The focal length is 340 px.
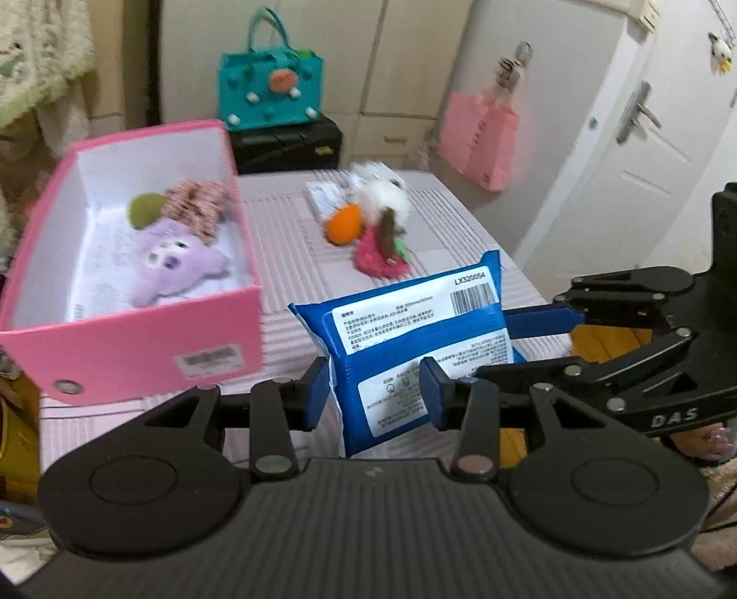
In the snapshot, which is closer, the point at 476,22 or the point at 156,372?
the point at 156,372

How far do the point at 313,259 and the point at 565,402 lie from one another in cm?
33.1

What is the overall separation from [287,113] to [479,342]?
0.923 metres

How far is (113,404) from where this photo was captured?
8.36 inches

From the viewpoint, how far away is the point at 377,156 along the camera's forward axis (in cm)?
133.9

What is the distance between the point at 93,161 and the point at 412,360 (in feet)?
1.411

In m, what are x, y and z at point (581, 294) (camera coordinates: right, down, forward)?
(0.123, 0.006, 0.176)

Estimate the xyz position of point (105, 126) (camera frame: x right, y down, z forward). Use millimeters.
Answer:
(-928, -550, 830)

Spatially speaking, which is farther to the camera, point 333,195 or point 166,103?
point 166,103

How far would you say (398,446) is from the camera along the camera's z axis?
0.268 metres

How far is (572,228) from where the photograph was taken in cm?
100.9

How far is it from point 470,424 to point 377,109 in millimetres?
1286

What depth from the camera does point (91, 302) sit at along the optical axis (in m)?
0.264

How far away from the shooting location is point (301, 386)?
11.2 cm

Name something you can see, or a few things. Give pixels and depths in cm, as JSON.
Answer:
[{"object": "green ball", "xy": [145, 210], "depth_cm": 33.6}, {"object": "orange plush", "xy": [343, 224], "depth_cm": 38.9}, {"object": "pink plush", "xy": [379, 260], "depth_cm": 36.7}, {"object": "teal felt bag", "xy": [272, 90], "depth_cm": 79.9}, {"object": "blue wipes pack", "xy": [409, 341], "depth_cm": 16.8}, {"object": "black case", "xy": [288, 143], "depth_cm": 89.5}]

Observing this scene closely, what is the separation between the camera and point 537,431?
7.4cm

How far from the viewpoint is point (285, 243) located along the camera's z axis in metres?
0.393

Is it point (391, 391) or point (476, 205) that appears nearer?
point (391, 391)
